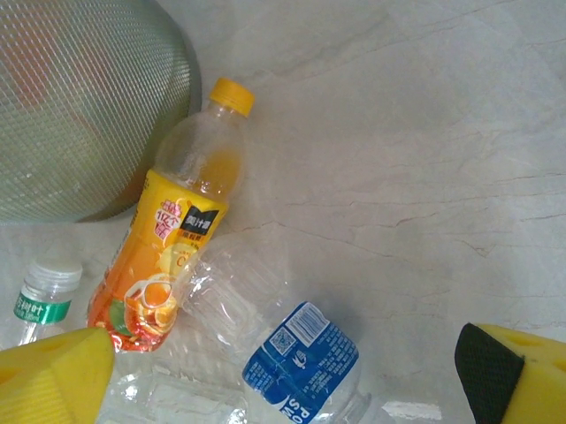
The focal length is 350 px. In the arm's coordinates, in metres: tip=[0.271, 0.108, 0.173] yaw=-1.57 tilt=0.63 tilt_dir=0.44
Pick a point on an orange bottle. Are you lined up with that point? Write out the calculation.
Orange bottle: pixel (195, 176)
Where the gripper would land if lowered vertically: (350, 284)
Offset right in the picture ≈ -0.093 m
Offset up in the picture ≈ 0.074 m
Picture right, in the arm's axes = (cos(yaw), sin(yaw)) = (cos(-1.57), sin(-1.57)) = (0.001, -1.000)
Picture up, in the arm's axes = (-sin(yaw), cos(yaw)) = (1.000, 0.001)
Move = offset right × picture right + offset up × picture up = -0.093 × (0.001, -1.000) + 0.074 × (1.000, 0.001) = (0.074, 0.093) m
New position = tip + move = (0.271, 0.108) + (0.074, 0.093) = (0.345, 0.201) m
Length of the move = √(0.074² + 0.093²) = 0.119 m
Lined up (within 0.02 m)? 0.119 ≥ 0.02, so no
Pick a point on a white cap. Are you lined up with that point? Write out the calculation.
White cap: pixel (49, 273)
Where the gripper would land if lowered vertically: (350, 284)
Offset right in the picture ≈ -0.257 m
Offset up in the picture ≈ 0.006 m
Picture right, in the arm's axes = (cos(yaw), sin(yaw)) = (cos(-1.57), sin(-1.57)) = (0.001, -1.000)
Picture up, in the arm's axes = (-sin(yaw), cos(yaw)) = (1.000, 0.001)
Move = offset right × picture right + offset up × picture up = -0.257 × (0.001, -1.000) + 0.006 × (1.000, 0.001) = (0.006, 0.257) m
New position = tip + move = (0.271, 0.108) + (0.006, 0.257) = (0.277, 0.365) m
Length of the move = √(0.006² + 0.257²) = 0.257 m
Lined up (within 0.02 m)? 0.257 ≥ 0.02, so no
